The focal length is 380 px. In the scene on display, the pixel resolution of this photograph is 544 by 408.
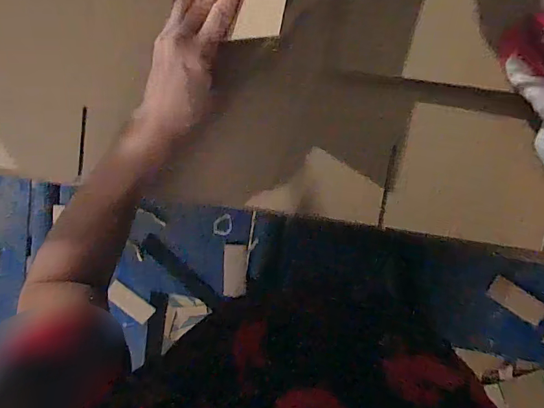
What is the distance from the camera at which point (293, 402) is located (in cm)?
56.8

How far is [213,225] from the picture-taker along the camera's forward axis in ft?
1.965

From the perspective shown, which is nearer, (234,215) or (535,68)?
(535,68)

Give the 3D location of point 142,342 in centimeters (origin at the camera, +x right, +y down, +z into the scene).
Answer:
(-21.6, 23.0, 63.0)

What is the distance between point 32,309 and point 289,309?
1.147 feet

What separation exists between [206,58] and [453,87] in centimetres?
22.7

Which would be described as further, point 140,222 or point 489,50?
point 140,222

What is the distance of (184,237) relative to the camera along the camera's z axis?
607 millimetres

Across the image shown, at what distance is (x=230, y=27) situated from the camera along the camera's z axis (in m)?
0.319

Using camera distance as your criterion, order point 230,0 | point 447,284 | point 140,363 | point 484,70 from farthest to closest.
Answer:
1. point 140,363
2. point 447,284
3. point 484,70
4. point 230,0

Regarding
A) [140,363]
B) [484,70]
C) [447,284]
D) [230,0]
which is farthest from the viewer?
[140,363]

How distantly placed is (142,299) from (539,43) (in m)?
0.603

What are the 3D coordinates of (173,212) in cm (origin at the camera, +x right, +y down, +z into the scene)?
(-15.6, 1.4, 60.3)

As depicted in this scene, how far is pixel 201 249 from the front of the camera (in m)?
0.606

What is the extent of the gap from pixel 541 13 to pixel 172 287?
0.568 meters

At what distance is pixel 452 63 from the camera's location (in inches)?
14.06

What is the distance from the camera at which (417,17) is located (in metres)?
0.356

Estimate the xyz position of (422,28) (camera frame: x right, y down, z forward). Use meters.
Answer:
(0.137, -0.159, 0.356)

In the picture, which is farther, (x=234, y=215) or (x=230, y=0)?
(x=234, y=215)

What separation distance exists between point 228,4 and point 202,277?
41.1 centimetres

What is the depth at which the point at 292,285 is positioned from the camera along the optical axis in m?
0.588

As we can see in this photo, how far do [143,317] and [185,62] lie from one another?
0.457 meters

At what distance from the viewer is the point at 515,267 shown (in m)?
0.546
